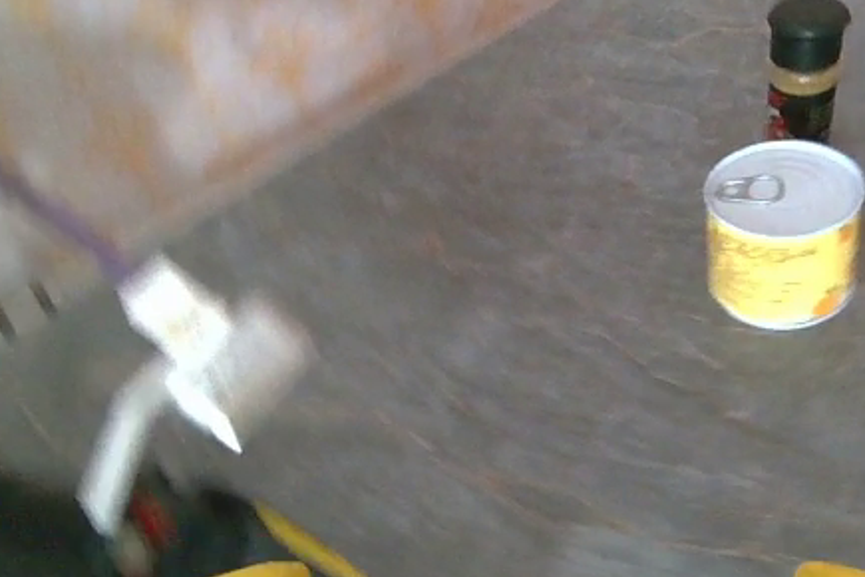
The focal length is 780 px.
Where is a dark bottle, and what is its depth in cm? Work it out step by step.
Location: (810, 20)
Edge pixels: (771, 67), (839, 68)
Size in pixels = √((839 - 771)² + (68 - 67)²) = 68 px
True size ≈ 3.5 cm
Depth = focal length × true size / size in pixels = 780 × 3.5 / 68 = 40.1 cm
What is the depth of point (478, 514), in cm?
35.4
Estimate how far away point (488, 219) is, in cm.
49.7
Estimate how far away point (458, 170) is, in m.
0.541
